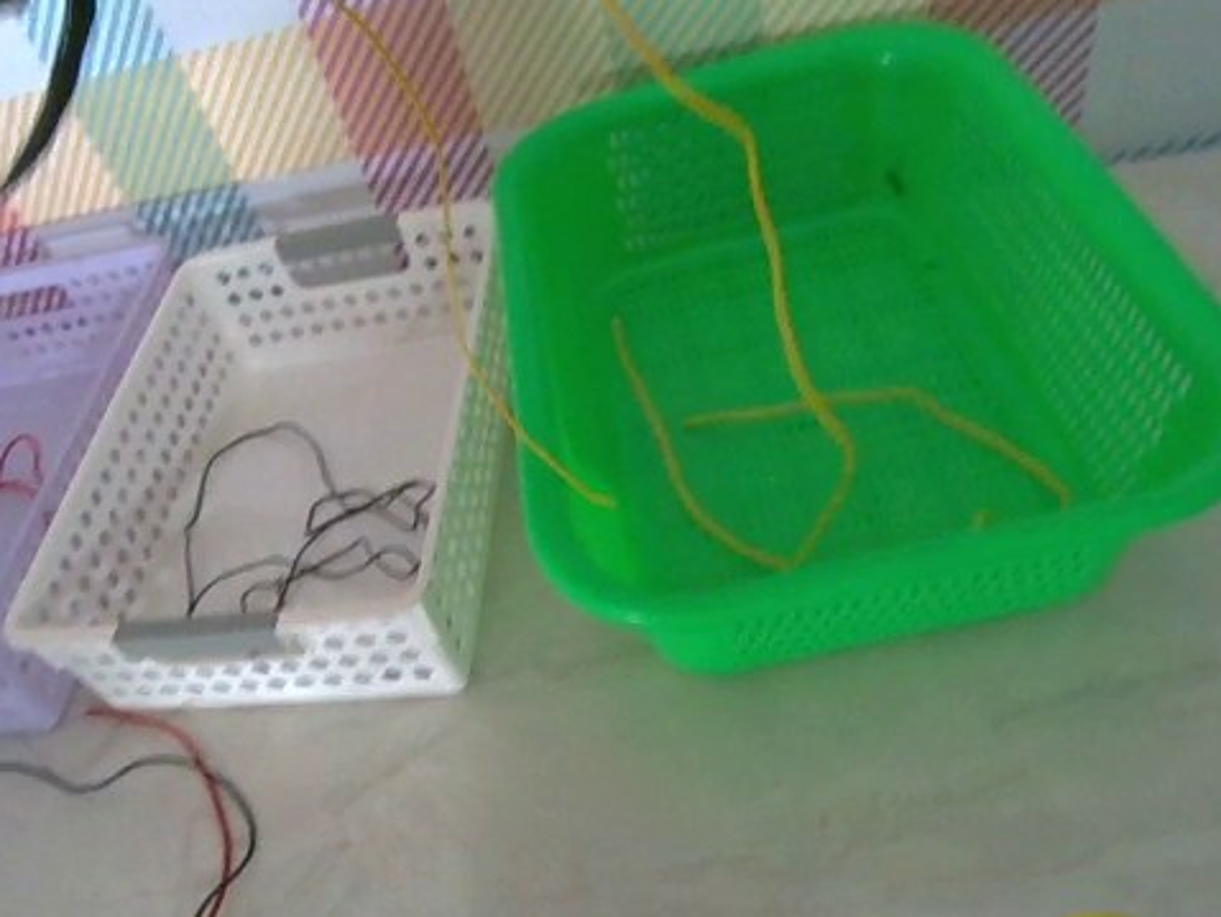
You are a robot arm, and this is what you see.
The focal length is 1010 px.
Left/right direction to push the white basket @ (287,665) to the green basket @ (1219,389): right.
In image terms, the vertical direction the white basket @ (287,665) must move to reach the green basket @ (1219,389) is up.
